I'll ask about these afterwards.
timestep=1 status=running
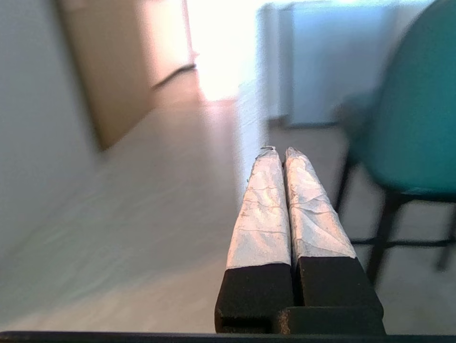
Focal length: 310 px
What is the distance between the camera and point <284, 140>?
6.6 ft from the camera.
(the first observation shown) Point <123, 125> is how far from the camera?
Maybe 7.4 ft.
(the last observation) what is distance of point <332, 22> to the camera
Maybe 6.1 ft.
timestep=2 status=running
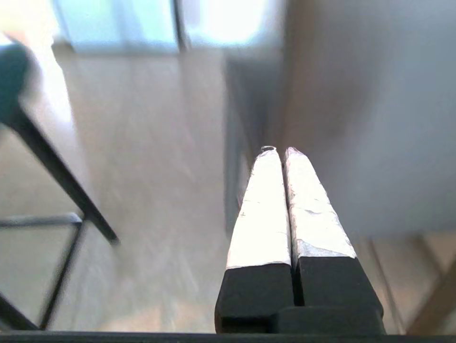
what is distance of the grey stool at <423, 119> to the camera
It's roughly 0.8 ft from the lens.
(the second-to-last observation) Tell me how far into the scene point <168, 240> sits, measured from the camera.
Looks like 4.2 ft.
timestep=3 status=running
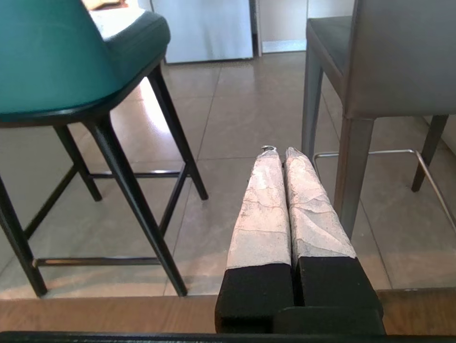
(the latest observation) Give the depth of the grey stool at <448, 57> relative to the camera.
I'd estimate 1.2 ft.
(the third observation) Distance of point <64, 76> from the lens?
It's about 1.6 ft away.
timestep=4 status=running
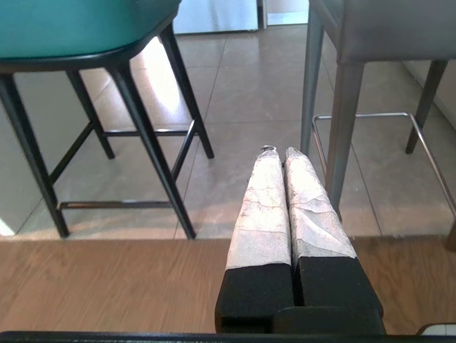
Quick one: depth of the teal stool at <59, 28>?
Roughly 1.8 ft from the viewpoint.
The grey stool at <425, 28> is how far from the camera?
Around 1.5 ft.
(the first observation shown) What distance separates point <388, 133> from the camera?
Approximately 1.5 ft.
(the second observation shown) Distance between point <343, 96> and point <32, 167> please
That's roughly 4.2 ft.
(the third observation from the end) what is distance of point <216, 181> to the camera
3.9 ft, roughly.
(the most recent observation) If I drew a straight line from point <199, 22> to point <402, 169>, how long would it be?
They're about 5.6 ft apart.
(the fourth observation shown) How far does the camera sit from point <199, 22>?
Maybe 7.1 ft.
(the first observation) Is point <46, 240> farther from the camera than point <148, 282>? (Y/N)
Y
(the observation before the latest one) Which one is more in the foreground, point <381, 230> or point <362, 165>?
I'd say point <362, 165>.
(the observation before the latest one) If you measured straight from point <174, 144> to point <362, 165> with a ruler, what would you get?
3.5 ft or so.
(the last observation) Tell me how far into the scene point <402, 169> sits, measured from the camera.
I'd say 3.4 ft.
